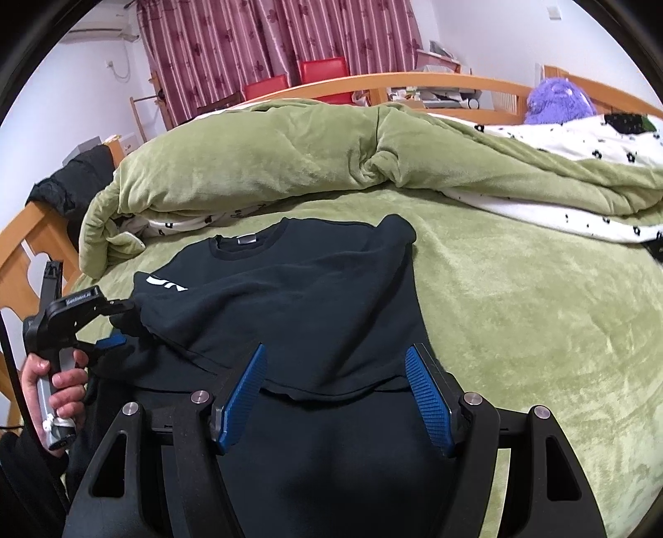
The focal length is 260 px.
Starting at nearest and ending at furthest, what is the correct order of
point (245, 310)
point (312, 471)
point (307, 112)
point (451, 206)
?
point (312, 471) → point (245, 310) → point (451, 206) → point (307, 112)

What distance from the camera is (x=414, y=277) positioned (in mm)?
319

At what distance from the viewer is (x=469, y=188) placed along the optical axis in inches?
15.46

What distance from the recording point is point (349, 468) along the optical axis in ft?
0.546

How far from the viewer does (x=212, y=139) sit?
0.441 metres

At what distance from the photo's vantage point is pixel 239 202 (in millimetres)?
492

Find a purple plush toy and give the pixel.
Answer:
(560,99)

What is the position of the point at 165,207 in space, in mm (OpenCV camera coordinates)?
(-397, -175, 480)

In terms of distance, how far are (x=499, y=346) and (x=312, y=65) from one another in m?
2.102

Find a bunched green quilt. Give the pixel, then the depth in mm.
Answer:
[290, 153], 461 mm

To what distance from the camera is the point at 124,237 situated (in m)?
0.535

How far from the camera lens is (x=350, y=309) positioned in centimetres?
25.1

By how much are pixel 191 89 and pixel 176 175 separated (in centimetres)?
199.4

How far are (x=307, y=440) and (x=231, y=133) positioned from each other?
56.3 centimetres

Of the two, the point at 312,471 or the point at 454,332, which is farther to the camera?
the point at 454,332

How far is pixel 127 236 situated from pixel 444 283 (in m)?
0.782

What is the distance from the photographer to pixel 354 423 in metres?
0.198

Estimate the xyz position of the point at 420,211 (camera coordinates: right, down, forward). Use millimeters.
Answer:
(151, -129, 432)

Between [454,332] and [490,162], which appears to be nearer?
[454,332]
